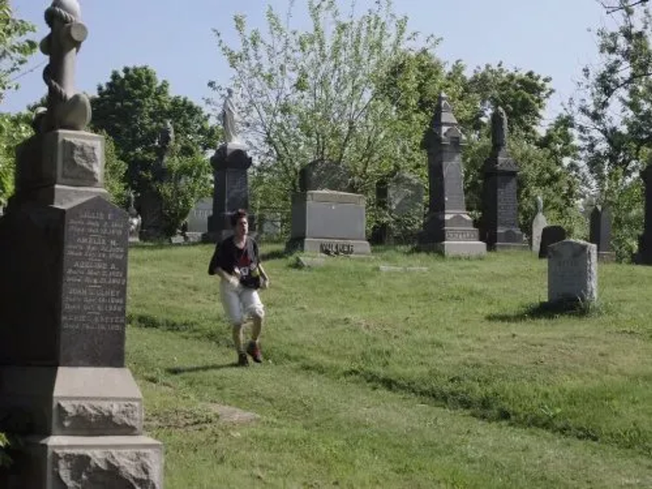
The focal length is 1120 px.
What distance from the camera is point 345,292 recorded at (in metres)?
19.2

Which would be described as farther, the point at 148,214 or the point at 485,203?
the point at 148,214

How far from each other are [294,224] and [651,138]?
26354 mm

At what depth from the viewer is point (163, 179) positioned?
41625mm

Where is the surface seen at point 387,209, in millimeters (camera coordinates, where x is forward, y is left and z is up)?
(33844, -1853, 1053)

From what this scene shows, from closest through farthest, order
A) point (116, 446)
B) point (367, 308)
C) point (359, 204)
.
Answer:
point (116, 446) < point (367, 308) < point (359, 204)

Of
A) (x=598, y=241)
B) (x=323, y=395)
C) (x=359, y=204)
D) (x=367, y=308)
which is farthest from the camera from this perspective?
(x=598, y=241)

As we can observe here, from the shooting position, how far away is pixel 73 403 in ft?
24.2

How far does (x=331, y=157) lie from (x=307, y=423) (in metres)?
22.7

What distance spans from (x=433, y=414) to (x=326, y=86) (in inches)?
892

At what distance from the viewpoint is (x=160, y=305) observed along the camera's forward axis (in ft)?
57.7

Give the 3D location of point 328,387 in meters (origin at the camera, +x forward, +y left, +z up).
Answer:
(12.04, -0.03, -1.54)

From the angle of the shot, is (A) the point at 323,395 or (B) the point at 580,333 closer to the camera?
(A) the point at 323,395

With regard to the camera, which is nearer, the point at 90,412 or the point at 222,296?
the point at 90,412

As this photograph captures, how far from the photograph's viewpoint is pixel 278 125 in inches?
1298

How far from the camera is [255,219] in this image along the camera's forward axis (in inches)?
1363

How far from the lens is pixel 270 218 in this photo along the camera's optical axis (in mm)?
36188

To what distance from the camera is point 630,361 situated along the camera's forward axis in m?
12.5

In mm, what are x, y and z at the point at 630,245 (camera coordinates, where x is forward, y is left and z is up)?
(48000, -13057, -36)

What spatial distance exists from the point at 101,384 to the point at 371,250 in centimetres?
1900

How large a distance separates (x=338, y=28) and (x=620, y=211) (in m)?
21.5

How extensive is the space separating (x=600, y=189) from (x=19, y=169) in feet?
158

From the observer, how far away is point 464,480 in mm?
8469
